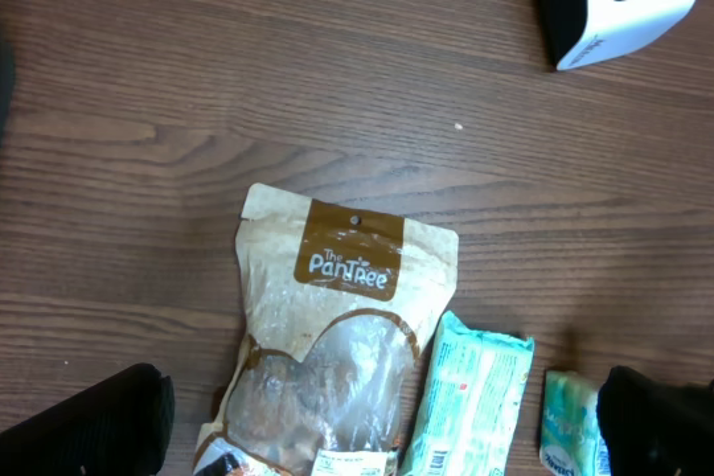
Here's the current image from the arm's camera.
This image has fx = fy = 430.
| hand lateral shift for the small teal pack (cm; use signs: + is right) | 14 |
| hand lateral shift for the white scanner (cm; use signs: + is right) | 16 |
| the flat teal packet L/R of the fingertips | right |
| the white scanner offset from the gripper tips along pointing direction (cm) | 25 |
